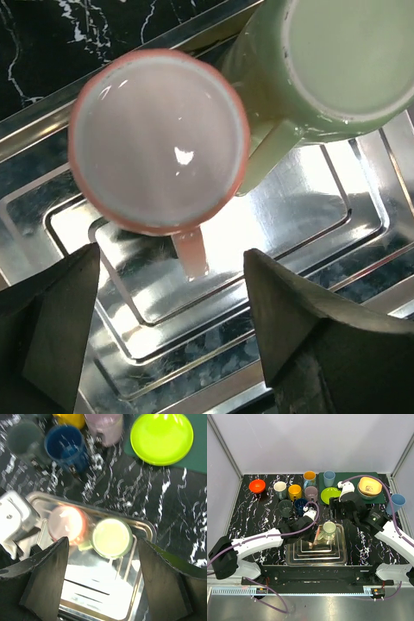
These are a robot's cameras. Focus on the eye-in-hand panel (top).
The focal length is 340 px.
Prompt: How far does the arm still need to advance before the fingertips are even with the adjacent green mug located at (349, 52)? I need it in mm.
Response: It's 61 millimetres.

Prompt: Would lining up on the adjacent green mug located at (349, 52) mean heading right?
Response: yes

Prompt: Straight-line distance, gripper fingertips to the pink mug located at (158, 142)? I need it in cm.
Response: 4.9 centimetres, roughly.

